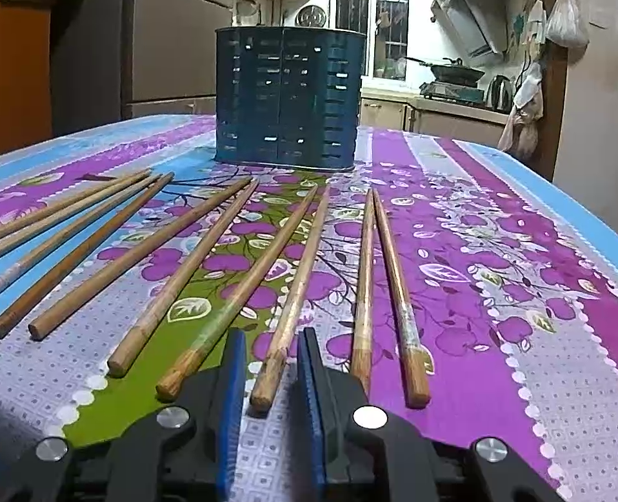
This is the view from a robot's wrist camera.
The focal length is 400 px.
Operator: Find the distance between the spot at pixel (242, 476) and the camera.
Robot: Somewhere near 8.6 cm.
Operator: Tell me: the spot at pixel (535, 220) or the spot at pixel (551, 97), which is nearer the camera?
Robot: It looks like the spot at pixel (535, 220) is nearer.
Operator: How much farther into the scene does the spot at pixel (574, 71) lie than the spot at pixel (264, 116)?
Robot: Around 80.0 cm, I think.
Operator: Depth of the spot at pixel (581, 123) minus depth of the spot at pixel (123, 393)?
Robot: By about 112.8 cm.
Operator: Based on this photo, what's the distance between the spot at pixel (264, 116) and the spot at pixel (242, 476)?
Robot: The distance is about 33.4 cm.
Operator: Q: distance between the spot at pixel (574, 71) and the spot at pixel (123, 393)?
Robot: I'd say 169.1 cm.
